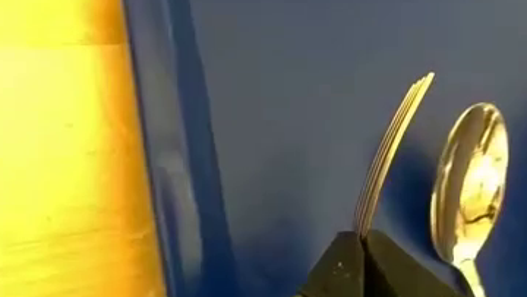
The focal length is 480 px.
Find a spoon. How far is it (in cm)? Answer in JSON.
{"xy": [475, 155], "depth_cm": 14.7}
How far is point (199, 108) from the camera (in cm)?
12.9
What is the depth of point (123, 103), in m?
0.121
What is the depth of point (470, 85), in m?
0.185
